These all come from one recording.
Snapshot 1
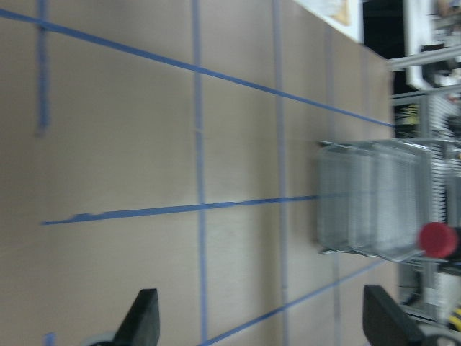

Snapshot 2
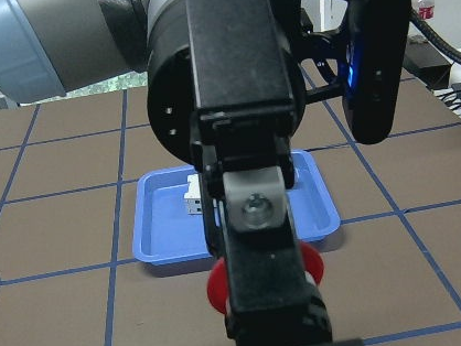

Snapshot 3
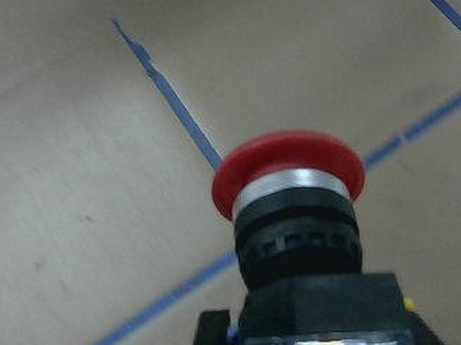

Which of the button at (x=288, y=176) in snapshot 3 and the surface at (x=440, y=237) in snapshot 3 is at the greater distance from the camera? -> the surface at (x=440, y=237) in snapshot 3
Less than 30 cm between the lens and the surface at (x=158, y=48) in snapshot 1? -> no
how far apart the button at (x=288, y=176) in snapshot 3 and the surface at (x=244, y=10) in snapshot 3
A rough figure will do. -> about 42 cm
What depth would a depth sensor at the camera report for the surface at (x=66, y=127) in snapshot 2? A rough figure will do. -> about 128 cm
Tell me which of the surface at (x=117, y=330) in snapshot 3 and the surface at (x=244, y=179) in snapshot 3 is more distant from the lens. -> the surface at (x=117, y=330) in snapshot 3
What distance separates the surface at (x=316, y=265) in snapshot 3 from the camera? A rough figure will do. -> about 17 cm
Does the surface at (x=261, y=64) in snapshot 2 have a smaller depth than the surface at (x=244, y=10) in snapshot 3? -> yes
